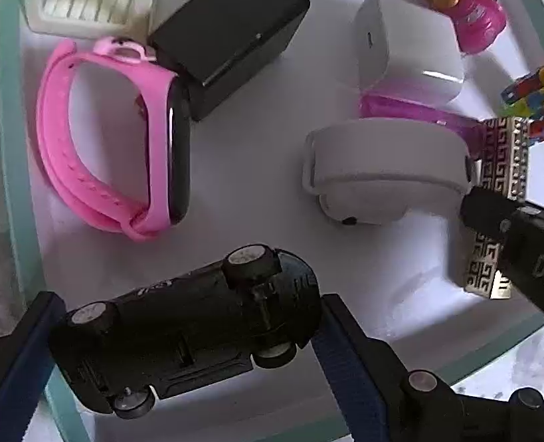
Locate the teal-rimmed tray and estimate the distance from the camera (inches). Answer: 7,92, 4.2 in
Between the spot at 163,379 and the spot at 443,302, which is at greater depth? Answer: the spot at 443,302
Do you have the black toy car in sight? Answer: yes
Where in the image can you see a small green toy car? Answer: I can't answer that: there isn't a small green toy car in the photo.
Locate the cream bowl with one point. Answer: I can't answer that: there isn't a cream bowl in the photo.
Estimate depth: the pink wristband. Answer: 5.5 in
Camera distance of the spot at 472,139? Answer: 7.0 in
